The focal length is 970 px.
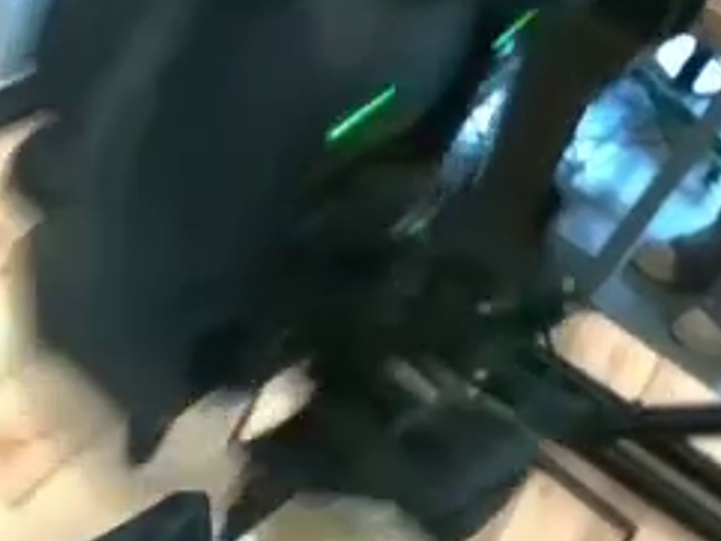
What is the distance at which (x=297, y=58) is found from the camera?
0.186m

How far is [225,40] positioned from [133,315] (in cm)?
6.5

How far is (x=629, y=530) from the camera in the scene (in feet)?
2.329

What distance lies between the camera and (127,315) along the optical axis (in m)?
0.212

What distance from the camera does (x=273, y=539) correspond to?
531mm

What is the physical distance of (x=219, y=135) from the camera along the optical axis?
0.631 ft

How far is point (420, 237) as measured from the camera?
26.0cm

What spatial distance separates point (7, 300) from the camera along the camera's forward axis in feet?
2.125

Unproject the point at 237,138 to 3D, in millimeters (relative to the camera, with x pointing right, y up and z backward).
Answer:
(-24, 25, -194)

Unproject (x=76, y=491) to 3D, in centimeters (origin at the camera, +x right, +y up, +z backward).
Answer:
(-16.6, -13.0, -55.9)

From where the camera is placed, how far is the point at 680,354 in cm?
238.5

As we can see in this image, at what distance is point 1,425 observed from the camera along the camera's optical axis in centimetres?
57.4

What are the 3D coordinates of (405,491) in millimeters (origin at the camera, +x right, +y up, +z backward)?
(12, -58, -249)
